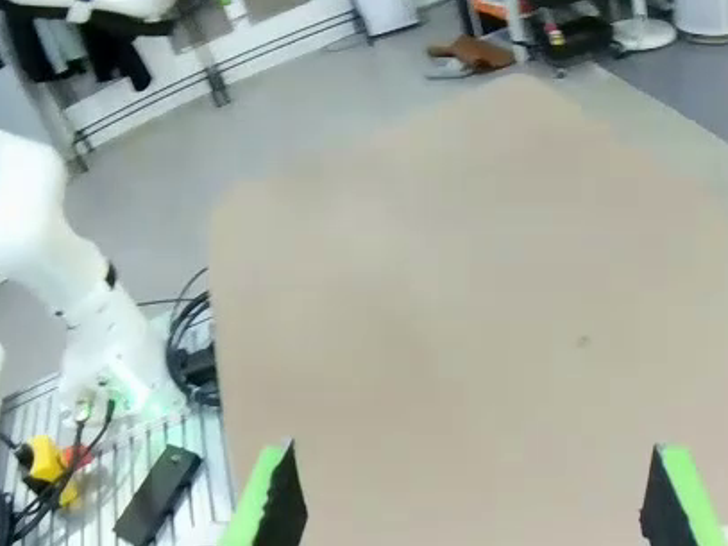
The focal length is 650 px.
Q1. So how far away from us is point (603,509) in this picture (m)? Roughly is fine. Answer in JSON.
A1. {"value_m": 0.44}

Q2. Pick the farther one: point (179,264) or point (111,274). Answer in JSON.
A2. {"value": "point (179,264)"}

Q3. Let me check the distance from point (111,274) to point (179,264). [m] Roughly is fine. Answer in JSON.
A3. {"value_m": 1.78}

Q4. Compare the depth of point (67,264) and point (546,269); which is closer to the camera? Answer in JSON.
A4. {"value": "point (546,269)"}

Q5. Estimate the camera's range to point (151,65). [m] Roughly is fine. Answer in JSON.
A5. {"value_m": 3.85}

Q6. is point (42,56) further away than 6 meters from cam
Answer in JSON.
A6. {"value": false}

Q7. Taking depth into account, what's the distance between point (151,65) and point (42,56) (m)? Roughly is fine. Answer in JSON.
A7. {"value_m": 0.74}

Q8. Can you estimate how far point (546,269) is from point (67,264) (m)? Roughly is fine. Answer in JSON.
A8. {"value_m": 0.59}

